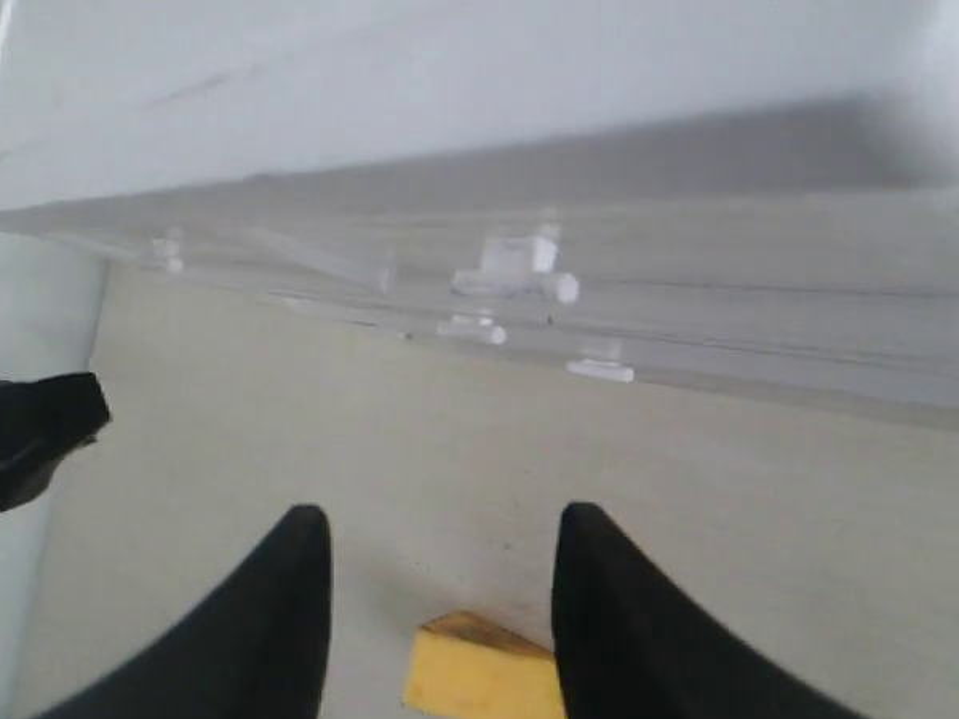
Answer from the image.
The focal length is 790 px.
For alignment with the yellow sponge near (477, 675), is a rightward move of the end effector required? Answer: yes
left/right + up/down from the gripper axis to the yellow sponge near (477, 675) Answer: Right: 2 centimeters, down: 18 centimeters.
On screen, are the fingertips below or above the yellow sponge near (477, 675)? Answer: Above.
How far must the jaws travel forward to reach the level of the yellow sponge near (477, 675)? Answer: Approximately 17 centimeters.
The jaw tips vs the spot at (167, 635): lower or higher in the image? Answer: Higher.
